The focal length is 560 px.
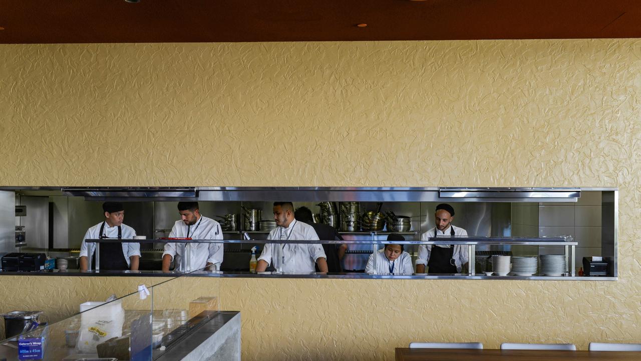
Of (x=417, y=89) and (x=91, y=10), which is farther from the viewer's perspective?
(x=417, y=89)

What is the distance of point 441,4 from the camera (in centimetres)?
303

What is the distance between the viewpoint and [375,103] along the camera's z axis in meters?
3.77

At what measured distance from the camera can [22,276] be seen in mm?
3893

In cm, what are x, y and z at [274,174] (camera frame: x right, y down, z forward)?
(-31, -4, 380)

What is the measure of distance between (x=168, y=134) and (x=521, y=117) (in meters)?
2.41

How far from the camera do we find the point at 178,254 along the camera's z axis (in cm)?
403

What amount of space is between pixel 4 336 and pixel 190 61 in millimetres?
2084

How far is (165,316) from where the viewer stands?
2.08 m

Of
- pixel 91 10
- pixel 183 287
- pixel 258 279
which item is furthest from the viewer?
pixel 258 279

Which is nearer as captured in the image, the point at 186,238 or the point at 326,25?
the point at 326,25

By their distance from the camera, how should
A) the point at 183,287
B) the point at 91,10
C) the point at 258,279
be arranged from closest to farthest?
the point at 183,287 < the point at 91,10 < the point at 258,279

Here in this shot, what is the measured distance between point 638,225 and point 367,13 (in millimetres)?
2262

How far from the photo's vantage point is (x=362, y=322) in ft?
12.1

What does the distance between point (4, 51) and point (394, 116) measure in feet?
9.14

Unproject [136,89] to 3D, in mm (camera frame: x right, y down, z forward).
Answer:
(-1279, -633, 3873)

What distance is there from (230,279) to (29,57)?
2115 millimetres

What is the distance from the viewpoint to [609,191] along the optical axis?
12.1 feet

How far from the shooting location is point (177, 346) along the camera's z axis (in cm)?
207

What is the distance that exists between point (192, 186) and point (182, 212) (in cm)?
52

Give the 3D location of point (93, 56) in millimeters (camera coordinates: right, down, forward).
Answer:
(-1587, -868, 3893)

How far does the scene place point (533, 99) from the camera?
3717 millimetres
